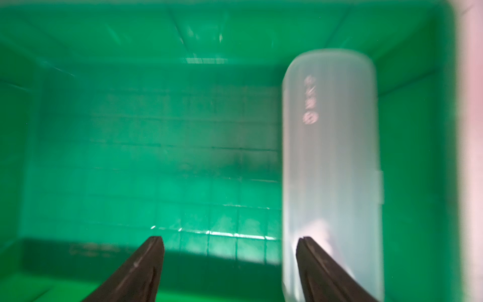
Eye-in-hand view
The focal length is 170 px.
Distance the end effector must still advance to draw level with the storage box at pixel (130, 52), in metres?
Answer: 0.125
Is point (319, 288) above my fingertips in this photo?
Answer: no
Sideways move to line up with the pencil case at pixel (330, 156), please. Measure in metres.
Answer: 0.081 right
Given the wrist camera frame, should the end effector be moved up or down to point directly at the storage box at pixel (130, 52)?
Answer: up
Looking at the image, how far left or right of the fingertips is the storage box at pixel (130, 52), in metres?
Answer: 0.105 left
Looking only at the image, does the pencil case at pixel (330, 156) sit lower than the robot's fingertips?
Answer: no
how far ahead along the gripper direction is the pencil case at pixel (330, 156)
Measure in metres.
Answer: 0.067
